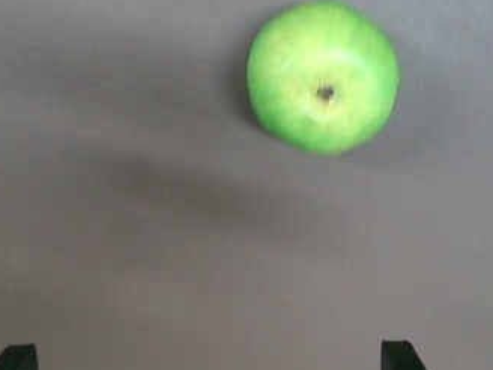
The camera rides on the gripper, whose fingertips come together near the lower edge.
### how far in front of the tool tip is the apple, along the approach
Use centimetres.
11.3 centimeters.

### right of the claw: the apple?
Yep.

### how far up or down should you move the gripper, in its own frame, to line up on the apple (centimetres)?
7.8 centimeters up.

